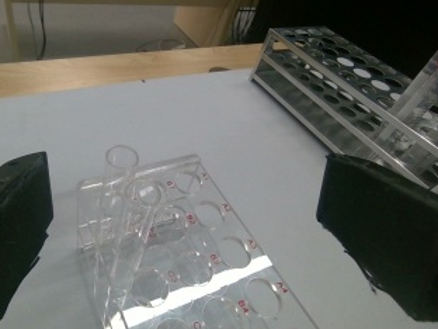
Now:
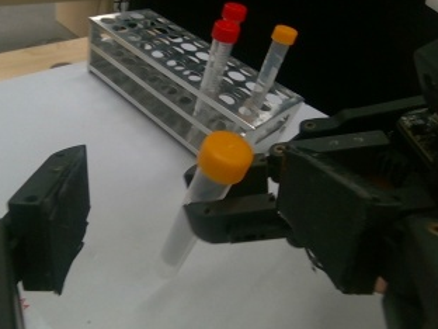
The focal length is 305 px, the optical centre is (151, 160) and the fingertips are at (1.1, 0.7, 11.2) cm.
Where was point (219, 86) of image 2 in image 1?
[411, 119]
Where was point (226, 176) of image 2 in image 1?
out of view
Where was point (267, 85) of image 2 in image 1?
out of view
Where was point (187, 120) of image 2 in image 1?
[369, 147]
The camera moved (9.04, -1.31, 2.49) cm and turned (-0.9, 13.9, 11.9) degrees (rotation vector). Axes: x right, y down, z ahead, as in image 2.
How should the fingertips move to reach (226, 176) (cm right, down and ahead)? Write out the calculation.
Match in image 1: out of view, so can't triangulate
Depth by eye ≈ 11.9 cm
Right of the camera = (x − centre x) × depth / focal length = (226 − 151) × 11.9 / 305 = 2.9 cm
Down from the camera = (y − centre y) × depth / focal length = (176 − 160) × 11.9 / 305 = 0.6 cm
Offset = (right, down, depth) − fingertips = (2.9, 0.6, 11.9) − (1.1, 0.7, 11.2) = (1.8, -0.1, 0.7) cm
Would closing now pinch that exact spot? maybe
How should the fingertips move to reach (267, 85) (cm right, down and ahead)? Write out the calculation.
Match in image 1: out of view, so can't triangulate
Depth by eye ≈ 31.6 cm
Right of the camera ≈ 12.1 cm
Down from the camera ≈ -7.9 cm
Offset = (right, down, depth) − fingertips = (12.1, -7.9, 31.6) − (1.1, 0.7, 11.2) = (11.0, -8.6, 20.4) cm
Would closing now pinch that exact spot? no
